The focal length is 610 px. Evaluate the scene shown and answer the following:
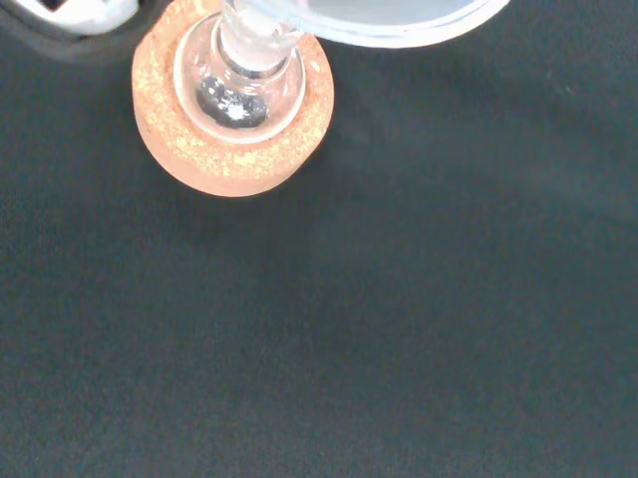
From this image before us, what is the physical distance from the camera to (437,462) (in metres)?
0.265

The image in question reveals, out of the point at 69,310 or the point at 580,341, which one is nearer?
the point at 69,310

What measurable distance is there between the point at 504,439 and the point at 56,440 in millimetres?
187

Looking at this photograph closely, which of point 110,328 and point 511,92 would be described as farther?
point 511,92

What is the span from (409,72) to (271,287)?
0.123 meters

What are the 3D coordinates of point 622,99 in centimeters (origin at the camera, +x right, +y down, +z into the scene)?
(15.9, -7.5, 32.4)

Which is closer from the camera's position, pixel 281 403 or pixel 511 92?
pixel 281 403

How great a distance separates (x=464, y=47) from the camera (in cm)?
30.2

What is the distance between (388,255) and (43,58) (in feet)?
0.540

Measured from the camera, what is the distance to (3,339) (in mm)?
226

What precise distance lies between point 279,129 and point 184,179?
0.044m

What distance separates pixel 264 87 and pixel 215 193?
0.055m

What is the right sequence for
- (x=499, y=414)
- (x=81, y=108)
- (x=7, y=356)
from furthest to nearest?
1. (x=499, y=414)
2. (x=81, y=108)
3. (x=7, y=356)

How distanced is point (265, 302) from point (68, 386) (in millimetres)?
81

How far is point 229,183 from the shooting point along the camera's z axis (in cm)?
24.0

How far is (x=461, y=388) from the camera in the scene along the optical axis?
27.4 centimetres

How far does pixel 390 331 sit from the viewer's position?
0.882 ft

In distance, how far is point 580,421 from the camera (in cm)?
28.8

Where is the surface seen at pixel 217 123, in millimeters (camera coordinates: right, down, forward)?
(-39, -44, 231)

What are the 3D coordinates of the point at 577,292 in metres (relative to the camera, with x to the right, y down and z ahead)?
(0.124, 0.026, 0.299)

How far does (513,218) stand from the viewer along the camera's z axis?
0.968 feet

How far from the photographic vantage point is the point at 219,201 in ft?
0.841

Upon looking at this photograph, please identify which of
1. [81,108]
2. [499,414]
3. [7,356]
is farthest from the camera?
[499,414]
